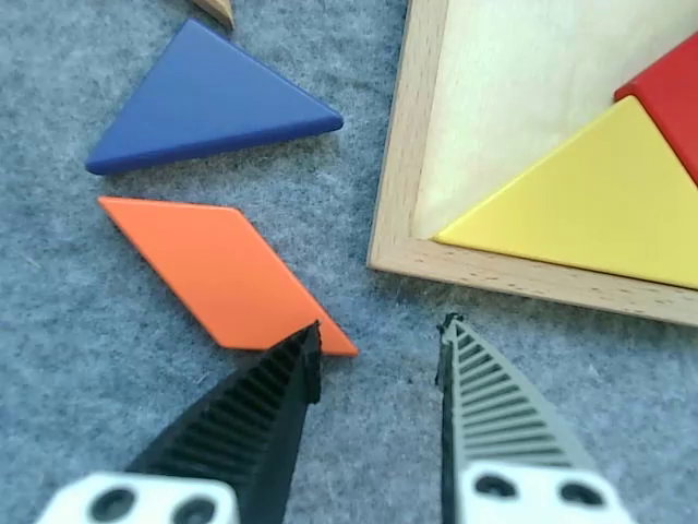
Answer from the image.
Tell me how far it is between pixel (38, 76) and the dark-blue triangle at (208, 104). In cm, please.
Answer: roughly 4.8 cm
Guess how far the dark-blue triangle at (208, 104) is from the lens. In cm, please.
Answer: roughly 12.3 cm
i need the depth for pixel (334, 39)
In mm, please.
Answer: roughly 137 mm
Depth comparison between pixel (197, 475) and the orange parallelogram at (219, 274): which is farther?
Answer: the orange parallelogram at (219, 274)
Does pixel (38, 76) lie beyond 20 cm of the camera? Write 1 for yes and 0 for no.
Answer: 0
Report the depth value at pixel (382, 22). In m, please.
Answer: roughly 0.138 m
